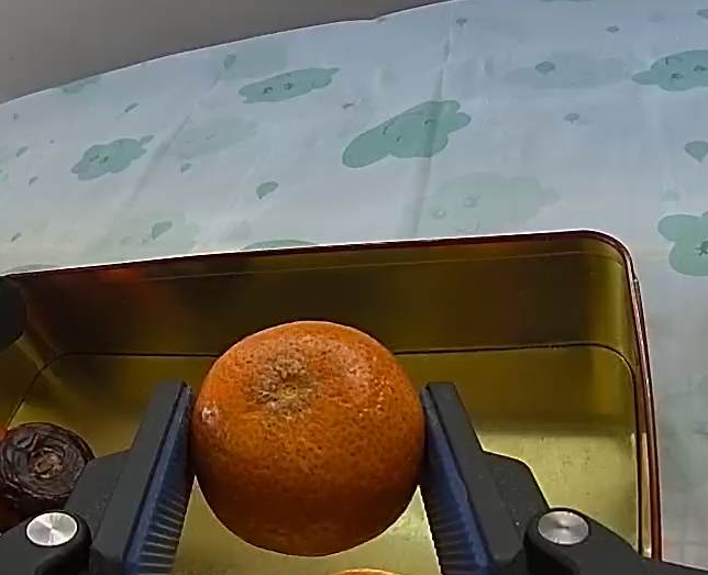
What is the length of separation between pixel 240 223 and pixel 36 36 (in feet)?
1.805

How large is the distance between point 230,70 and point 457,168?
0.232 m

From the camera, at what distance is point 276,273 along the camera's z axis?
210 mm

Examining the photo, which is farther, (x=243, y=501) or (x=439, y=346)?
(x=439, y=346)

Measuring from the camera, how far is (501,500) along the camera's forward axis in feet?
0.285

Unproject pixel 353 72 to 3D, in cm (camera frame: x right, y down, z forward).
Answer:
(0.1, -13.2, 40.1)

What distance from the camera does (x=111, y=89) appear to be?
51.0 cm

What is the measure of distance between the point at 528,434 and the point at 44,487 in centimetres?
15.2

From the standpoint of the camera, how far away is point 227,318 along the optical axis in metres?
0.231

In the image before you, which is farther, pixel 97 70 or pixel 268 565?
pixel 97 70

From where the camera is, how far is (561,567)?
0.074m

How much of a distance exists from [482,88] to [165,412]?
288 mm

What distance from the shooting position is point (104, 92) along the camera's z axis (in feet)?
1.679

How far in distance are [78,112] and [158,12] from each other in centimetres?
19.3

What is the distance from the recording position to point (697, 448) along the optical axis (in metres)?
0.170

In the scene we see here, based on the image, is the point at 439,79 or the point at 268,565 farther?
the point at 439,79

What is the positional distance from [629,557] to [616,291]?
0.110 metres

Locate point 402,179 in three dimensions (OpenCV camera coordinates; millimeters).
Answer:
(22, -49, 304)

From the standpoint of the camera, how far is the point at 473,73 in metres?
0.360

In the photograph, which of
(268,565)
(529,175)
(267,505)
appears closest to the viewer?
(267,505)

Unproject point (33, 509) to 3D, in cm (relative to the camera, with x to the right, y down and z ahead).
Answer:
(-10.2, 7.4, 19.4)

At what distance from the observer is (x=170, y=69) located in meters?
0.495

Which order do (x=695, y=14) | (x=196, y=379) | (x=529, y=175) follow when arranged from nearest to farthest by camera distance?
1. (x=196, y=379)
2. (x=529, y=175)
3. (x=695, y=14)
